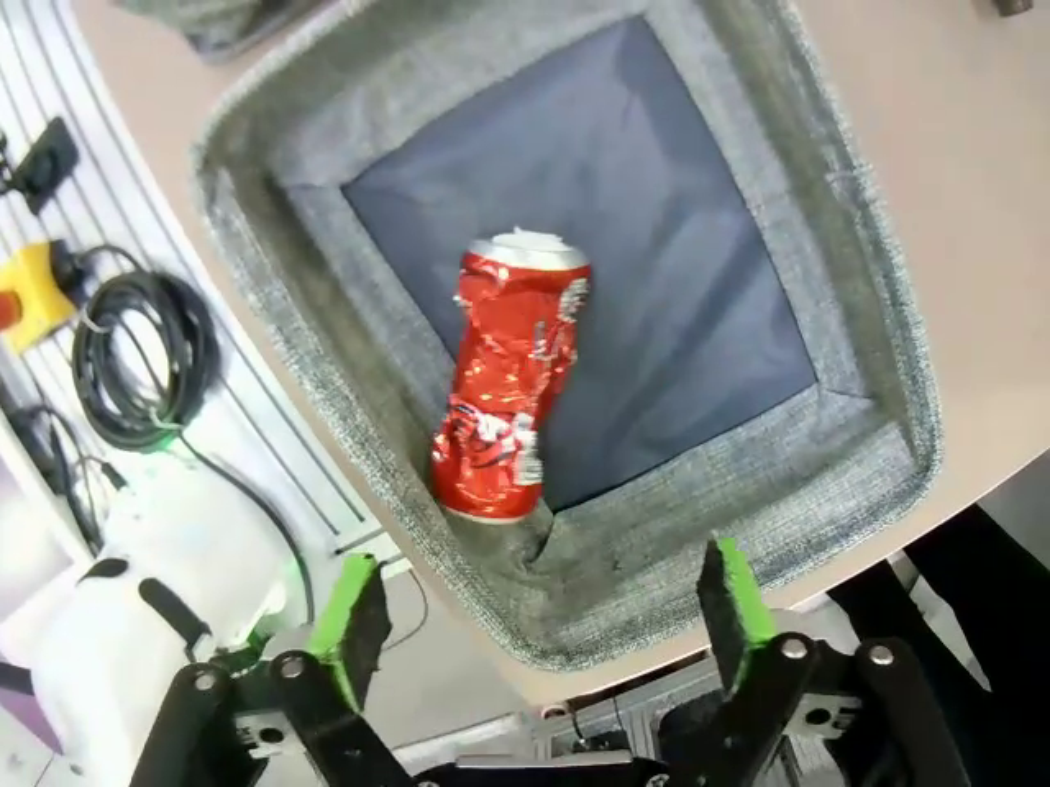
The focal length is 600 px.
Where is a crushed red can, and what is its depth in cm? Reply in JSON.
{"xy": [512, 377], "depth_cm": 24.7}
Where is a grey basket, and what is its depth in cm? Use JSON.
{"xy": [853, 246], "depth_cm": 21.6}
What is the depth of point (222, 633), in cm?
38.2
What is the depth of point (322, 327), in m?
0.240
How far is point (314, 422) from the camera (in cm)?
31.4
